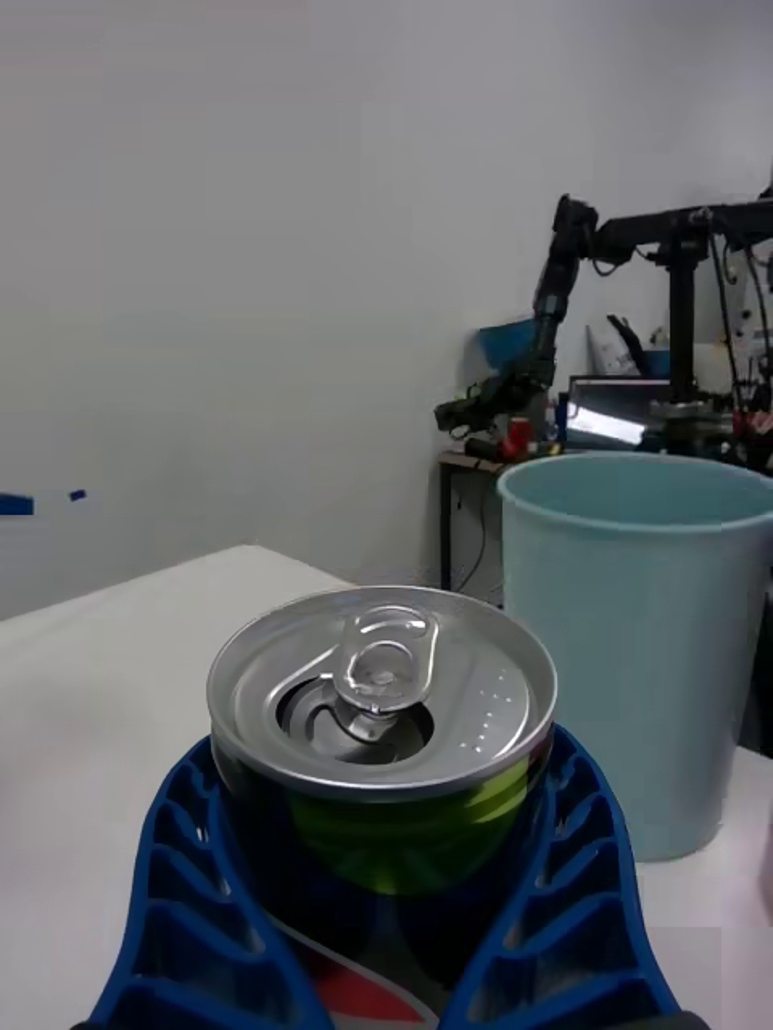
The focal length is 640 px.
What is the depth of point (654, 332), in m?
2.797
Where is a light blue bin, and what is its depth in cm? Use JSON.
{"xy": [648, 602], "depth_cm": 32.4}
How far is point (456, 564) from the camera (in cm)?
215.3
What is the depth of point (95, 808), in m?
0.446
